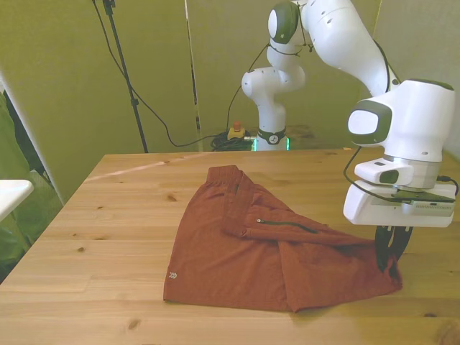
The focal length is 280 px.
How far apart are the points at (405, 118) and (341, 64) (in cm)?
23.9
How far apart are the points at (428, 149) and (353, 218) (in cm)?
16.1
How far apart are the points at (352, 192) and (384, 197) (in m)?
0.053
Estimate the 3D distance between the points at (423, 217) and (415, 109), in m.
0.196
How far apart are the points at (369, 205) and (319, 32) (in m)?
0.391
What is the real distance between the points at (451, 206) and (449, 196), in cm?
2.1
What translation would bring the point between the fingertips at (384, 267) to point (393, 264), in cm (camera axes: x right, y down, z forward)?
0.9, -1.0, -1.3
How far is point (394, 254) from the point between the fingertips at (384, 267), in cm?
3.5
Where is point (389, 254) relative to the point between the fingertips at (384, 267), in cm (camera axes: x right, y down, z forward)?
-0.2, -3.2, -1.9
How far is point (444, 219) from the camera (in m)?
0.509
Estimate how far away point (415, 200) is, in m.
0.498
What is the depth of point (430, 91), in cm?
43.8
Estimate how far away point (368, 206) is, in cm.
48.9
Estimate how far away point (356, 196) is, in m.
0.487
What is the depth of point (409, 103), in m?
0.457
